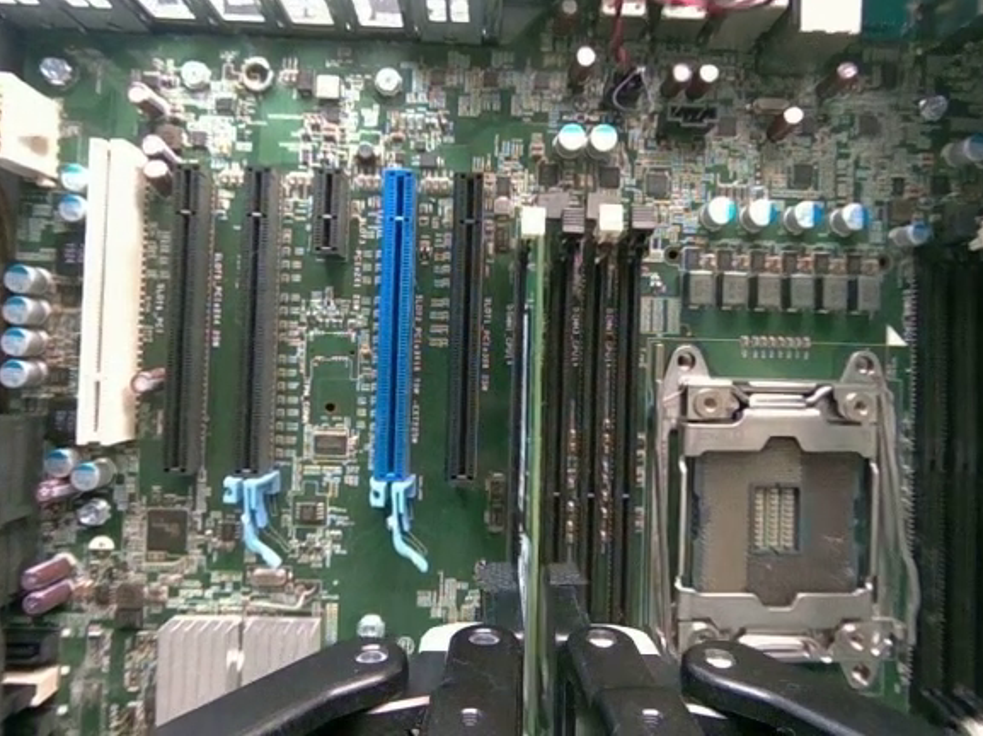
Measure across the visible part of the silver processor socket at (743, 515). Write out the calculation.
Real span: about 7.8 cm
Endpoints: (650, 512), (905, 522)
Span in pixels = sqrt((905 - 650)^2 + (522 - 512)^2) = 255 px
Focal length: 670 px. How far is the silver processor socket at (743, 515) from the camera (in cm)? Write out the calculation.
Distance from the camera = focal length * real span / span in pixels = 670 * 7.8 / 255 = 20.5 cm
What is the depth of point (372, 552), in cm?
20.0
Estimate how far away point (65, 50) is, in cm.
20.2
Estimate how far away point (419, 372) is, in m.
0.20
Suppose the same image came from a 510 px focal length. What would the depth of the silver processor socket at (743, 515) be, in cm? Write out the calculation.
Distance from the camera = focal length * real span / span in pixels = 510 * 7.8 / 255 = 15.6 cm
